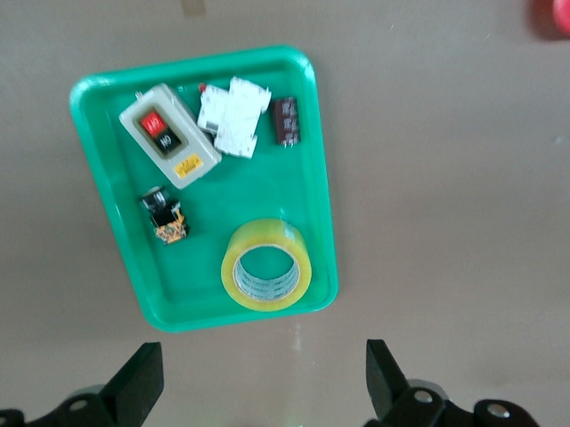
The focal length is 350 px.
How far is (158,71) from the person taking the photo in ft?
1.173

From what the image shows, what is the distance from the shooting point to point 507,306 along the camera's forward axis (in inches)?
20.65

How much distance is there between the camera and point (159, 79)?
0.361 m

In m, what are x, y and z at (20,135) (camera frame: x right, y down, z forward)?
(-0.309, -0.094, 0.394)

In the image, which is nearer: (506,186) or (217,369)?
(506,186)

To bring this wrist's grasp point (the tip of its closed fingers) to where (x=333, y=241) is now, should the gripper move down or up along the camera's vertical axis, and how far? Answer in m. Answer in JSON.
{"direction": "up", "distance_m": 0.032}

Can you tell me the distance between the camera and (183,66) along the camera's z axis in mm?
357

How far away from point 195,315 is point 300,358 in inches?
7.14

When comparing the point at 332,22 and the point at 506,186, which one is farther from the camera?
the point at 506,186

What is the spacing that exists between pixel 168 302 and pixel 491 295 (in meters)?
0.475

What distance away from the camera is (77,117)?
14.27 inches

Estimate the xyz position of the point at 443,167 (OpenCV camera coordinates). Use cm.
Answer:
(19.7, -6.3, 43.8)

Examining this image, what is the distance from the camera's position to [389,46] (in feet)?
1.254

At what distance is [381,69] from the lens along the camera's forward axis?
1.282 ft

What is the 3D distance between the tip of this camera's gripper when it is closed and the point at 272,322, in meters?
0.359

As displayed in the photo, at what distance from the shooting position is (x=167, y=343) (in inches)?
20.21

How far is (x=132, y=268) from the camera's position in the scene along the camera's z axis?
1.415ft

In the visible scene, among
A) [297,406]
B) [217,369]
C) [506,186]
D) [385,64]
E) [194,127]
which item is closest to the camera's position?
[194,127]

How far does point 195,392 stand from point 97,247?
28.2cm

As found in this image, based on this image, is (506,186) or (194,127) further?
(506,186)

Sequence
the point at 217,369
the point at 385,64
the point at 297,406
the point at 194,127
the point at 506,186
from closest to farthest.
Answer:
the point at 194,127 < the point at 385,64 < the point at 506,186 < the point at 217,369 < the point at 297,406

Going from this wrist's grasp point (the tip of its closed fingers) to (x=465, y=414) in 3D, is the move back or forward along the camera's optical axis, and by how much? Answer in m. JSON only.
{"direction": "back", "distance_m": 0.062}

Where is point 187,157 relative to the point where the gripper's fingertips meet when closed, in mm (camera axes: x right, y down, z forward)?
(-96, -126, 199)

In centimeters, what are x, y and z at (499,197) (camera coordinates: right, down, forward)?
(28.2, -2.6, 45.8)

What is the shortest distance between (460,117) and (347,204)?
170 millimetres

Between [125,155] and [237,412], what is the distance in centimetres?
44.7

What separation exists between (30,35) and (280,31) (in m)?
0.261
